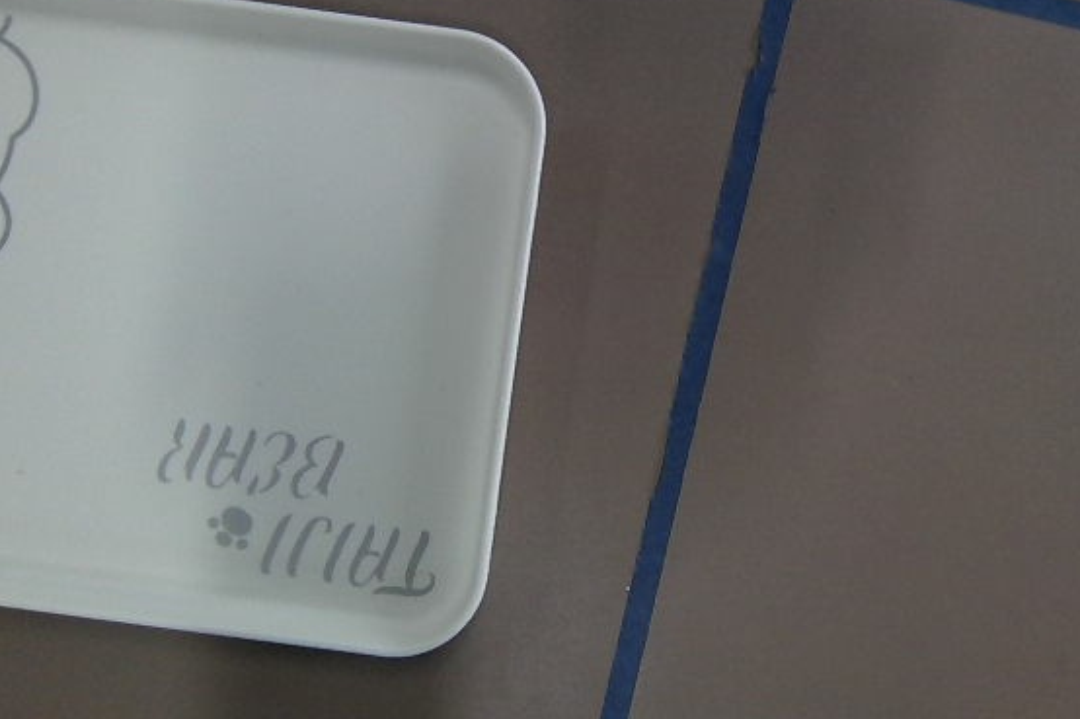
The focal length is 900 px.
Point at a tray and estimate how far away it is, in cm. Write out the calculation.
Location: (248, 215)
Endpoints: (180, 629), (261, 4)
Apparent span = √((261 − 180)² + (629 − 4)²) = 630 px
Real span ≈ 22.7 cm
Distance = focal length × real span ÷ apparent span = 900 × 22.7 ÷ 630 = 32.4 cm
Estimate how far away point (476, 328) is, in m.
0.328
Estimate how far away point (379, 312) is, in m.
0.328
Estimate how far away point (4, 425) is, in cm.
32.8
